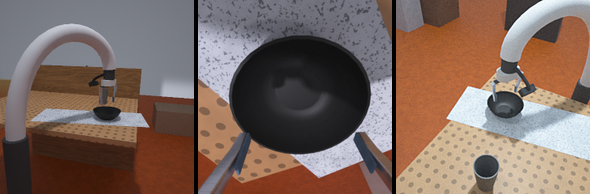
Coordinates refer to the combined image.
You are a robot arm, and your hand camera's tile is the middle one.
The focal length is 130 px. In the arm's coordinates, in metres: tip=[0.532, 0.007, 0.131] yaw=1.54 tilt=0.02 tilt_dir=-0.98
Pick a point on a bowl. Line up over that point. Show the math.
Bowl: at (300, 94)
Where the gripper would land: (299, 93)
Error right in the image ≈ 0.001 m
Error up in the image ≈ -0.003 m
Image right, in the arm's axes = (cos(yaw), sin(yaw)) = (cos(1.54), sin(1.54)) = (0.031, 1.000)
Image up, in the arm's axes = (-sin(yaw), cos(yaw)) = (-1.000, 0.031)
Move = error right · image right + error up · image up = 0.001 · (0.031, 1.000) + (-0.003) · (-1.000, 0.031) = (0.003, 0.001) m
Goal = tip + move = (0.532, 0.007) + (0.003, 0.001) = (0.535, 0.008) m
Length of the move = √(0.003² + 0.001²) = 0.003 m
Already lined up (within 0.02 m)? 0.003 < 0.02, so yes
